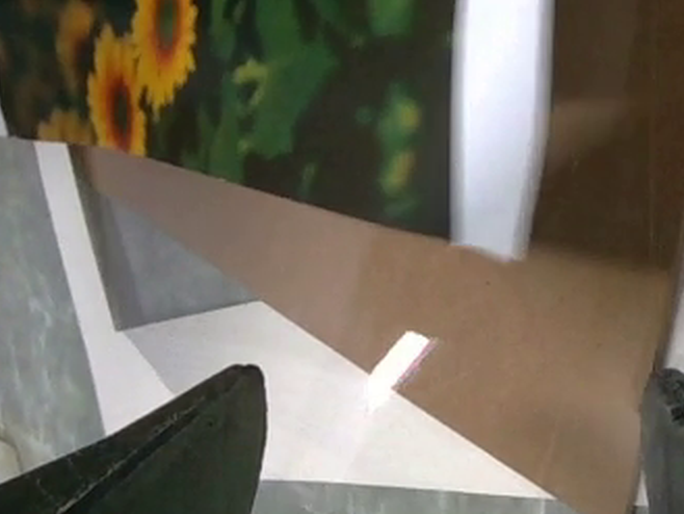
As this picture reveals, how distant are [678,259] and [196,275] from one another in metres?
0.171

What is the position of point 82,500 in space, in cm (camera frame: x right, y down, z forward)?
(-2.5, 2.4, 9.3)

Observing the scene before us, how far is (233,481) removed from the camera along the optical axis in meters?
0.138

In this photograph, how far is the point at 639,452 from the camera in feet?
0.503

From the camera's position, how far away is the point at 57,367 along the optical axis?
410 millimetres

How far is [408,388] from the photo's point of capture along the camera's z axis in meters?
0.205

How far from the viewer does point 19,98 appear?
12.96 inches

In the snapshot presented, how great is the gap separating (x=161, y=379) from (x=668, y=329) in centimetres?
21.5

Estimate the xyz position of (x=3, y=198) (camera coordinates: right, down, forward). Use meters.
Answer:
(-0.142, -0.025, 0.413)

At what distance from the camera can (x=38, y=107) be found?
1.039 feet

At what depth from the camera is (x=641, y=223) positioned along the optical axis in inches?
5.58

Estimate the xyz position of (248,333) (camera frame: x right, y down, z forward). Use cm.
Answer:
(-2.5, 2.2, 26.2)

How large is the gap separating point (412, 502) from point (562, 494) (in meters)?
0.052

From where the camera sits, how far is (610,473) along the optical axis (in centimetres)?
16.0

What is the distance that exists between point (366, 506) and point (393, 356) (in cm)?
4.9

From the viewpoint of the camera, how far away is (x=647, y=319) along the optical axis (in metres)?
0.145

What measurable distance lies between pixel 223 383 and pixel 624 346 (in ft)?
0.221
